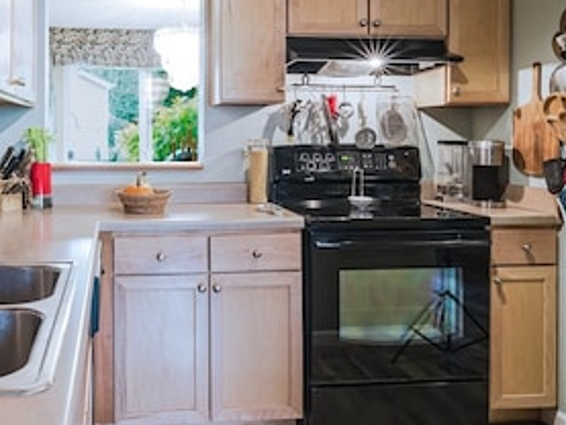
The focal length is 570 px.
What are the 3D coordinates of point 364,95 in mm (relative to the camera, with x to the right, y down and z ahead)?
(413, -644, 3154)

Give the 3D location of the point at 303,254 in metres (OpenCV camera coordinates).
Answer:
(0.06, 0.17, 2.53)

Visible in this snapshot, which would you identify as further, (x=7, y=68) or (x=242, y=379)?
(x=242, y=379)

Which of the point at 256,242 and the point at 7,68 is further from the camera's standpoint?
the point at 256,242

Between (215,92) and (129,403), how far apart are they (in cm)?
145

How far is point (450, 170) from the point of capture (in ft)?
10.6

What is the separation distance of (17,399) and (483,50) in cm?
283

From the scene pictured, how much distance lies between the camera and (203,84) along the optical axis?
2.91 meters

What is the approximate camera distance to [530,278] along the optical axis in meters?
2.84

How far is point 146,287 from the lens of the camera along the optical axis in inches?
92.0

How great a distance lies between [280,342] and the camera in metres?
2.53

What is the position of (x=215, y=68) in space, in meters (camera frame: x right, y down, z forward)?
(-0.34, -0.71, 2.72)

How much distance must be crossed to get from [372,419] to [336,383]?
0.22 meters

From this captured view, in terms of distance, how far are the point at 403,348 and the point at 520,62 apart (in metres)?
1.49

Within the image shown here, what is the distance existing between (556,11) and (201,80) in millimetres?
1644

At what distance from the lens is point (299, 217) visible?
2536mm

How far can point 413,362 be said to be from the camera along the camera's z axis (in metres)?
2.67

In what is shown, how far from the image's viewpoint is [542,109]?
2.85m

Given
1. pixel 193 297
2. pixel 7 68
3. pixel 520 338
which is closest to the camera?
pixel 7 68

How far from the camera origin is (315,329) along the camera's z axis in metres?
2.53

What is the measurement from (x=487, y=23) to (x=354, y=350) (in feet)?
5.62

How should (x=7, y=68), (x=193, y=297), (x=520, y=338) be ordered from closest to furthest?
(x=7, y=68), (x=193, y=297), (x=520, y=338)

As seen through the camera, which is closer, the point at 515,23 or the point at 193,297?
the point at 193,297
